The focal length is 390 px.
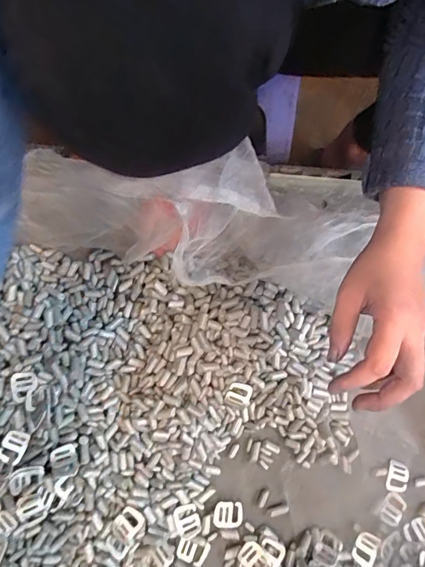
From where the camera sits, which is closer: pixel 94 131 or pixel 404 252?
pixel 94 131

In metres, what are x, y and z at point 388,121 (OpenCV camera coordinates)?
(0.155, -0.143, 0.345)

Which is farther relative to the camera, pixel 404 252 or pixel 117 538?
pixel 117 538

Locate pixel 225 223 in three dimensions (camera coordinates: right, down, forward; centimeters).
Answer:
(1.2, -5.9, 38.8)

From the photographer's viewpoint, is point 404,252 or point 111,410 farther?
point 111,410

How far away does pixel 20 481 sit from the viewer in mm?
417

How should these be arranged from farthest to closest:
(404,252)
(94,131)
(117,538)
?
(117,538) > (404,252) > (94,131)

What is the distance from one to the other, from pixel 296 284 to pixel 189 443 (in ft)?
0.712

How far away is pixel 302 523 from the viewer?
1.435 ft

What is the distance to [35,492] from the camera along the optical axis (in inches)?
16.59

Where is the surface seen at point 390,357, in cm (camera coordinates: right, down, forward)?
(12.6, 5.2, 27.6)

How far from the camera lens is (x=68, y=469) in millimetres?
429

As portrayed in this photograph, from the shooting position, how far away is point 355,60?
0.419 m

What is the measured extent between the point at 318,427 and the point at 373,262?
23.0 cm

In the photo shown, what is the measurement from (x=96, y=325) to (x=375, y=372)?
322 millimetres

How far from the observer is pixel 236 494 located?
17.58 inches

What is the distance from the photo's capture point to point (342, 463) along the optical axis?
454 mm

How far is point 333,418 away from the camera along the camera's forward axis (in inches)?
18.45

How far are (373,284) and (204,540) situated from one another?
33.5cm

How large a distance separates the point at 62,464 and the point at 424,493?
1.377 feet

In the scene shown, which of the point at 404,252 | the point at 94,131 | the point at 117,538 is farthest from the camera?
the point at 117,538

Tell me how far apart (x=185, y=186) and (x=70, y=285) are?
22.6 centimetres

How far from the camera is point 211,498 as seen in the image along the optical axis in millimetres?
442
